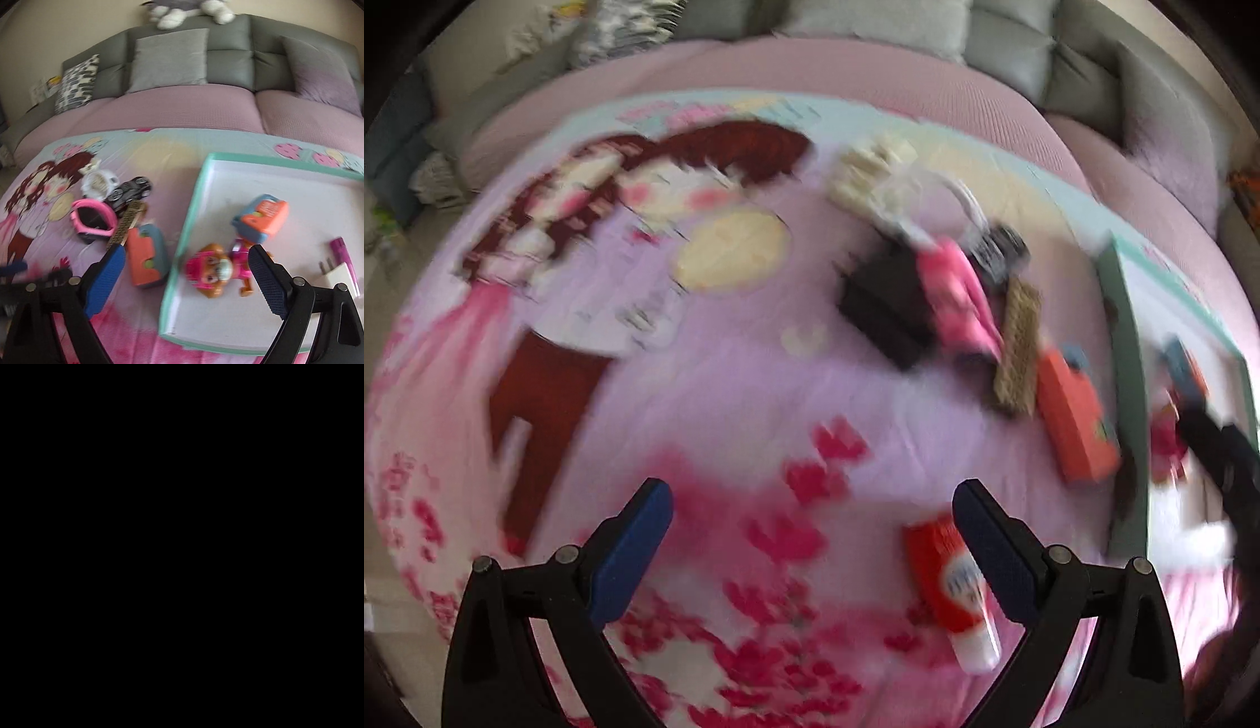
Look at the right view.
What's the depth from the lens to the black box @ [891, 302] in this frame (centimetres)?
13.6 centimetres
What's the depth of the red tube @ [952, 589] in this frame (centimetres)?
10.1 centimetres
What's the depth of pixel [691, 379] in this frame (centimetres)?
14.5 centimetres
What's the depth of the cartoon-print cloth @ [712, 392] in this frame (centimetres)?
14.3 centimetres
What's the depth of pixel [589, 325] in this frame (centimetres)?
15.3 centimetres
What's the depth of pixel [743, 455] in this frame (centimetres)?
13.3 centimetres
